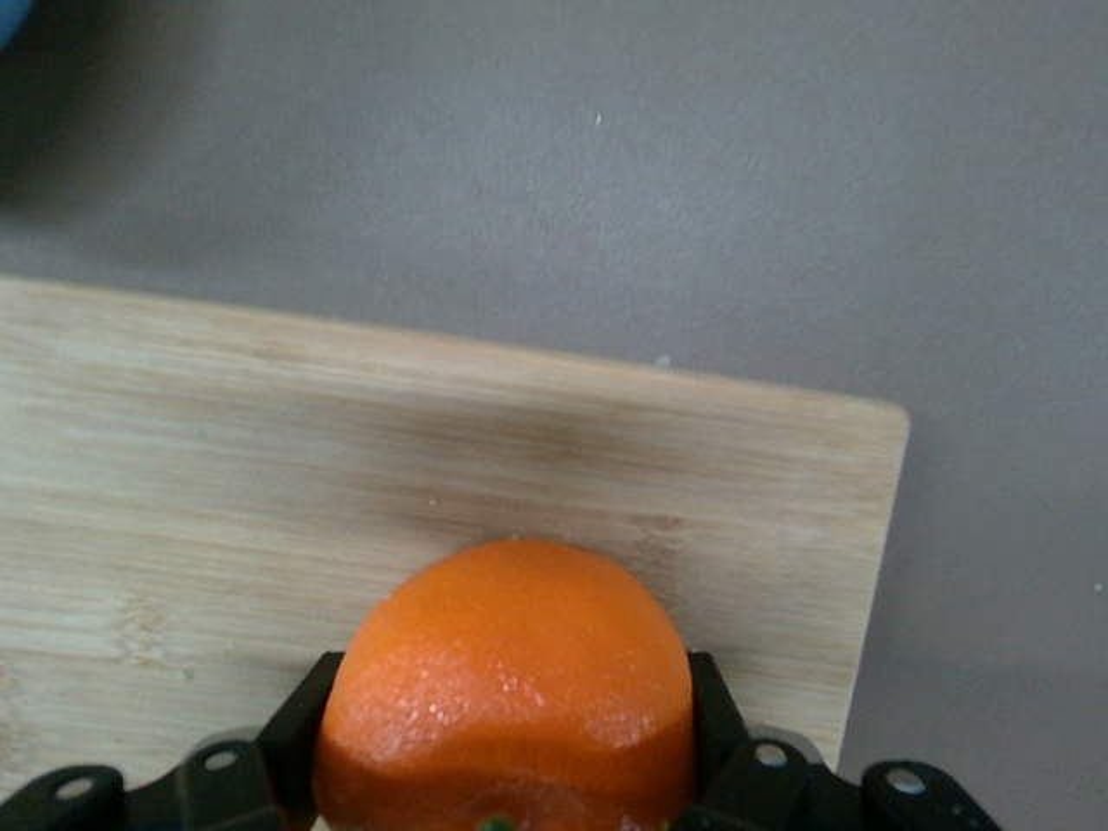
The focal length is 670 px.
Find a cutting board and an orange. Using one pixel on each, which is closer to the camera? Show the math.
Cutting board: pixel (225, 476), depth ~ 15.9 cm
Orange: pixel (513, 691), depth ~ 11.5 cm
Depths: 11.5 < 15.9
Closer: orange
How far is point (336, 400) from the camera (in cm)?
15.8
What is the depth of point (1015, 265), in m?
0.17
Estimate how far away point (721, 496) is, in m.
0.16
